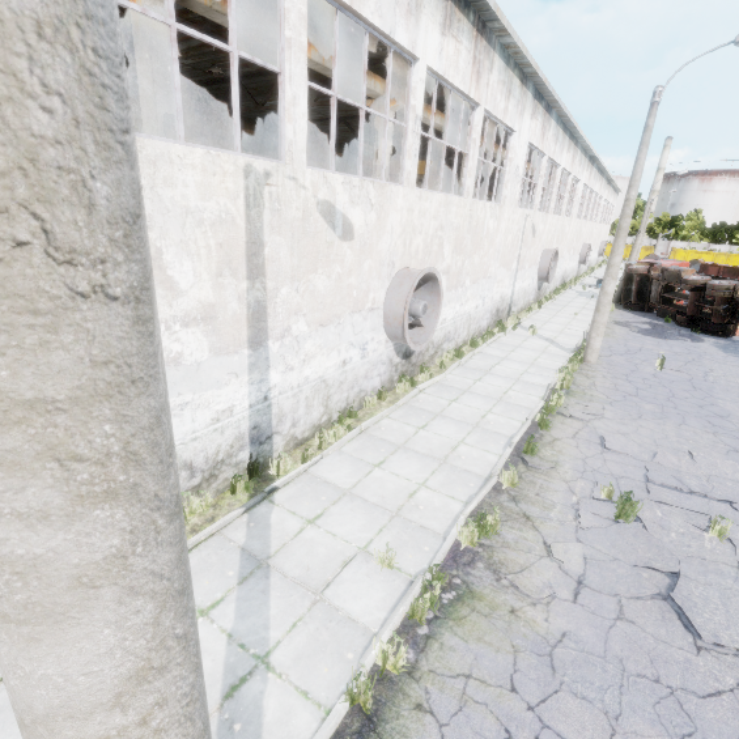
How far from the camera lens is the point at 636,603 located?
5.65 metres

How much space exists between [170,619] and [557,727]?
16.5 feet

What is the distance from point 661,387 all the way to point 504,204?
891 cm

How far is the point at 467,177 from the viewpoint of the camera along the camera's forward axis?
521 inches

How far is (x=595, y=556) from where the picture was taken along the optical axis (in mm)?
6422

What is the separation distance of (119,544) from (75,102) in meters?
0.77

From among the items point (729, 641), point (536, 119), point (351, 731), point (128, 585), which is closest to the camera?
point (128, 585)

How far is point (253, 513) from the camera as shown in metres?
6.93

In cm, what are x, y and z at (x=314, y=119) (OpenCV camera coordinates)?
(-342, -1570, 2622)

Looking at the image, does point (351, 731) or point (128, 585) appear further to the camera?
point (351, 731)

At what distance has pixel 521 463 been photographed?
8777 mm

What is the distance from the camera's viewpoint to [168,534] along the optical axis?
946 mm

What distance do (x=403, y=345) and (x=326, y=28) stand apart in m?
10.2

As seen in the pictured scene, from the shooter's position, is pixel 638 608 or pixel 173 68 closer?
pixel 173 68

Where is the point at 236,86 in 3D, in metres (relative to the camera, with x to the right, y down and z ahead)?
(-1.86, -3.97, 5.88)

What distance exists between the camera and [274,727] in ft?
13.5

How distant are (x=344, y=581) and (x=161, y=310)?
437 centimetres

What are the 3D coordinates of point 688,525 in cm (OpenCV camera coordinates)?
(553, 269, 714)

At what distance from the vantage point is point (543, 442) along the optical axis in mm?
9483

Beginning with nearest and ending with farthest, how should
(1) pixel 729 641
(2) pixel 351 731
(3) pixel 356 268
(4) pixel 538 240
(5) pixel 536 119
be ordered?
(2) pixel 351 731 < (1) pixel 729 641 < (3) pixel 356 268 < (5) pixel 536 119 < (4) pixel 538 240

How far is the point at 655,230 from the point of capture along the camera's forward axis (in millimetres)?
78030

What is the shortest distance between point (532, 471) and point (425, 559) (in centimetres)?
350

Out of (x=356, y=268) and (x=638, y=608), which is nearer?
(x=638, y=608)
